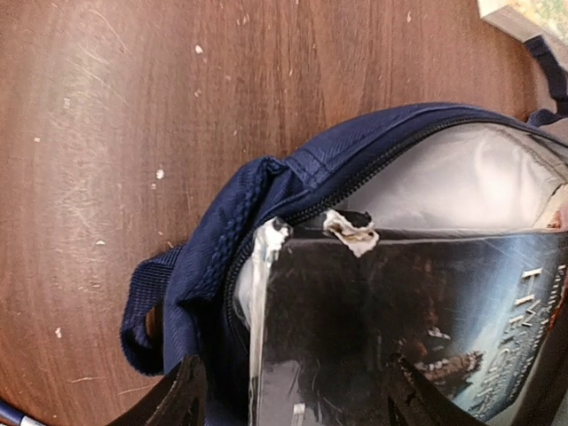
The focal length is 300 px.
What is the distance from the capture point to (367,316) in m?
0.10

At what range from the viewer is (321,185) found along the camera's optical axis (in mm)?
96

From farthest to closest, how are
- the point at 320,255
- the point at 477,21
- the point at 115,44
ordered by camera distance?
the point at 477,21 → the point at 115,44 → the point at 320,255

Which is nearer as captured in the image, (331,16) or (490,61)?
(331,16)

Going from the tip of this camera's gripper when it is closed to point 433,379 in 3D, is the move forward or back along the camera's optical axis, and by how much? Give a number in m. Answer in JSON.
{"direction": "forward", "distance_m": 0.027}

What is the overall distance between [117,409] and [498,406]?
263 mm

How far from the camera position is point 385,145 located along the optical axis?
10.0 cm

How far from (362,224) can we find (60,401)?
0.21 meters

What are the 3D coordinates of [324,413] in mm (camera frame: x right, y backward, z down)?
(14, -102, 81)

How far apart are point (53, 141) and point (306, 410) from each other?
0.536 feet

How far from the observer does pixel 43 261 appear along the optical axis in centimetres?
11.7

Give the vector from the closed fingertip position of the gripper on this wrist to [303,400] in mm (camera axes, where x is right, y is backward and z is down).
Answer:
(4, -6, 17)

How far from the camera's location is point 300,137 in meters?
0.14

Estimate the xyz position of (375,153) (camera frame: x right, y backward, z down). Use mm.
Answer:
(30, -99, -20)

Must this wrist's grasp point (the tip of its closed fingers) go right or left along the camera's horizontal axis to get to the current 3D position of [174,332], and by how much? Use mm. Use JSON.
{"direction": "left", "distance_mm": 43}

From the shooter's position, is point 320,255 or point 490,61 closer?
point 320,255

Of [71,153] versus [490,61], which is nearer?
[71,153]

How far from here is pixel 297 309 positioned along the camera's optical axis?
92 millimetres

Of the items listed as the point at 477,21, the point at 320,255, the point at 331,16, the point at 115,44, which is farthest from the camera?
the point at 477,21

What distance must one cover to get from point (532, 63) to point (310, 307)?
281mm

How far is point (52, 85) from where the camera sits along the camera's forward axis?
0.351 ft

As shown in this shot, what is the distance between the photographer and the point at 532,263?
0.13 meters

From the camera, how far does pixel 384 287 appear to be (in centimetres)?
10.1

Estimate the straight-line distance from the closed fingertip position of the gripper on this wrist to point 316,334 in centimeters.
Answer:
1.6

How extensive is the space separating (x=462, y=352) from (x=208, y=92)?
6.98 inches

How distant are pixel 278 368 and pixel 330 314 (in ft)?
0.09

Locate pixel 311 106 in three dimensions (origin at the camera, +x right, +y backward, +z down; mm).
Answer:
(12, -141, -51)
